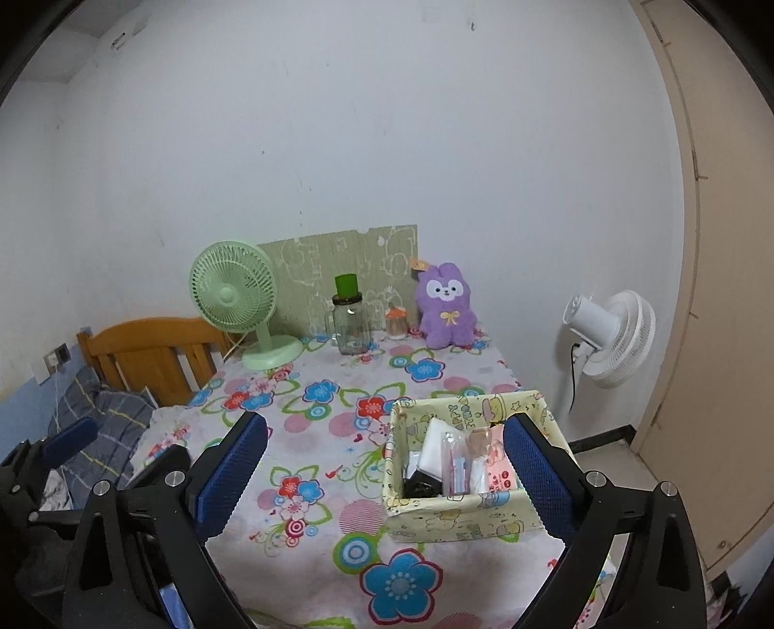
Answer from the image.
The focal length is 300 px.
If I drag the purple plush rabbit straight toward the green desk fan at (232, 276), which way does it move in the image, right or left?
left
Which side of the image centre has room free of the green desk fan at (232, 276), right or left?
right
Because of the white floor fan at (617, 333), which side of the frame is the risky lane, left or right?
right
Suppose the planner flips the frame vertically. Which side, right or left, holds the white floor fan at (617, 333)?
right
